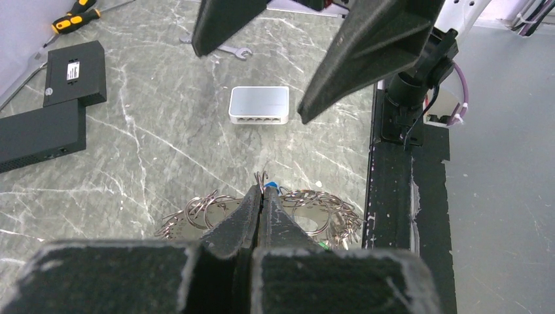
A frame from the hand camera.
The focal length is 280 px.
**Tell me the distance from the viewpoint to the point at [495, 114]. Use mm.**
497 millimeters from the camera.

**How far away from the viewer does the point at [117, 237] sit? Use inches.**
16 inches or so.

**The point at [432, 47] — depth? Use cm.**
Its depth is about 39 centimeters.

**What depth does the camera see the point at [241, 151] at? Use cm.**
It's about 48 centimeters away.

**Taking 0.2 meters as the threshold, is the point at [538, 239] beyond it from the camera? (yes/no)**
Yes.

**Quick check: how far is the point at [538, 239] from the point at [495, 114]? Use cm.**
Roughly 22 centimeters in a straight line.

